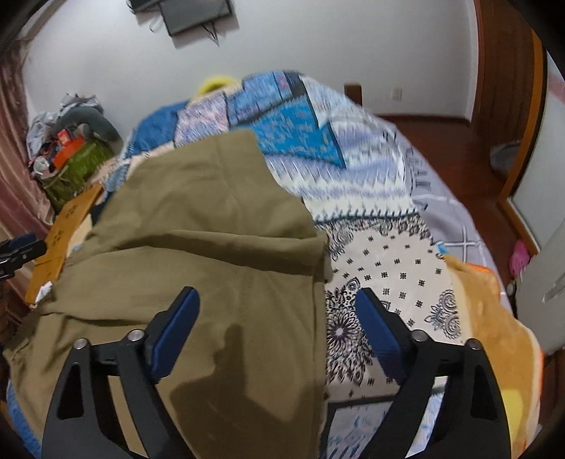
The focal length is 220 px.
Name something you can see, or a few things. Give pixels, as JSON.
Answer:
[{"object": "orange blanket", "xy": [494, 317]}]

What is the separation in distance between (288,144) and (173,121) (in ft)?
1.551

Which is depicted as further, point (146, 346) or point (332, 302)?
point (332, 302)

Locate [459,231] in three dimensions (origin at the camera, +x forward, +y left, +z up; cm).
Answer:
(22.3, -25.3, 0.5)

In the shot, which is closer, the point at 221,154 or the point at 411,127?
the point at 221,154

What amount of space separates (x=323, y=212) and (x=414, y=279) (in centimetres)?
14.5

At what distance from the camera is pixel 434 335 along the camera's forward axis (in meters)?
0.138

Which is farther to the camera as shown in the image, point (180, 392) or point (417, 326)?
point (417, 326)

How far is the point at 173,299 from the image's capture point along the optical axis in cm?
14.9

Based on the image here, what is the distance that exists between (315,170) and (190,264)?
0.220 meters

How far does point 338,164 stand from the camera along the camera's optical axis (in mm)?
331

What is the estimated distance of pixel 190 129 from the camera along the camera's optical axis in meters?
0.555

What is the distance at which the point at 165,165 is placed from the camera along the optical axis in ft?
0.837

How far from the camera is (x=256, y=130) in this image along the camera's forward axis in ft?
1.185

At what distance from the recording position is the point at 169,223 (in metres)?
0.196

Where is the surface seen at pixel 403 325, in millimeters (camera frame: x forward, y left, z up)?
(70, -51, -36)

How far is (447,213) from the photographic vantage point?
24.2cm

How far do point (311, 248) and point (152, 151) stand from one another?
60.4 cm
